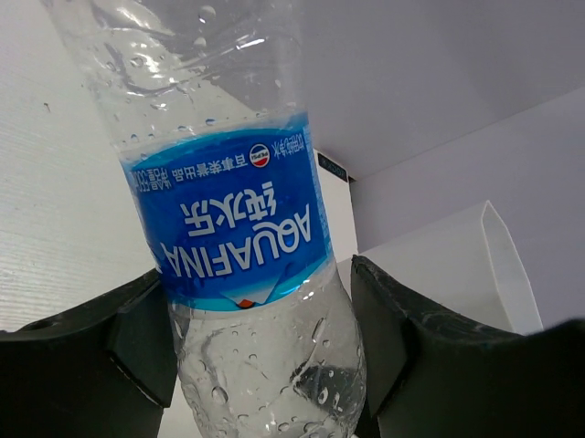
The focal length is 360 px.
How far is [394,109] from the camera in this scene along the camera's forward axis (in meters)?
0.646

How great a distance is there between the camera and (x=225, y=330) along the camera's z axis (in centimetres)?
10.6

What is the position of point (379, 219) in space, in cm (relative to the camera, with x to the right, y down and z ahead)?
(21.3, -0.7, 81.3)

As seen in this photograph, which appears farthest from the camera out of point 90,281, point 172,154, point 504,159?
point 504,159

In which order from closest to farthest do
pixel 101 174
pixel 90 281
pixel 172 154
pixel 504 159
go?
pixel 172 154, pixel 90 281, pixel 101 174, pixel 504 159

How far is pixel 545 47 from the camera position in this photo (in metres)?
0.538

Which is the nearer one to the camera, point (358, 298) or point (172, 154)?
point (172, 154)

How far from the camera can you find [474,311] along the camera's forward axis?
0.361 m

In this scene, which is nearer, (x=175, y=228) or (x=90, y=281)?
(x=175, y=228)

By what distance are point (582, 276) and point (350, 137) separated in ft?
1.475

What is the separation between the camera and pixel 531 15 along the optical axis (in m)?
0.486

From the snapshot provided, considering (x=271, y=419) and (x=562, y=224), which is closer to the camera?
(x=271, y=419)

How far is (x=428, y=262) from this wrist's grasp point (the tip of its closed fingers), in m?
0.318

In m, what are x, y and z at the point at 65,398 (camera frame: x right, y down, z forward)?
(-0.040, 0.032, 0.064)

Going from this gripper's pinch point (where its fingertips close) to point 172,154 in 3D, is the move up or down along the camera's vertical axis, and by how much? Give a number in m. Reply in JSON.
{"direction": "up", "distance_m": 0.033}

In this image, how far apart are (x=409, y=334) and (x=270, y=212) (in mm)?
44

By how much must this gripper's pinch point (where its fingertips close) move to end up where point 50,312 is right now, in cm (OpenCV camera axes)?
(-19.9, 6.2, 15.9)

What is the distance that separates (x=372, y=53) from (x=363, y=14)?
0.070m

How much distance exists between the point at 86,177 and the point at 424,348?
0.384 m

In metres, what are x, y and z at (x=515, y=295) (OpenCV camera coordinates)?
(0.332, 0.105, 0.514)

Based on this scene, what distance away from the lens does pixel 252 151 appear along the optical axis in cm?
9.0

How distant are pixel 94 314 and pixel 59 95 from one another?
0.377 meters

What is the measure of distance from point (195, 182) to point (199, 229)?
0.50 inches

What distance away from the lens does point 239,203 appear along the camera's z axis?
9.2cm

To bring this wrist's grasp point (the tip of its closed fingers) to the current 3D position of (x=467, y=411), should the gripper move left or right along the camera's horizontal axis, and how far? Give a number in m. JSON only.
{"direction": "right", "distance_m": 0.035}

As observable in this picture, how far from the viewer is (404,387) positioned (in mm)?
81

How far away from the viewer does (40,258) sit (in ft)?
1.031
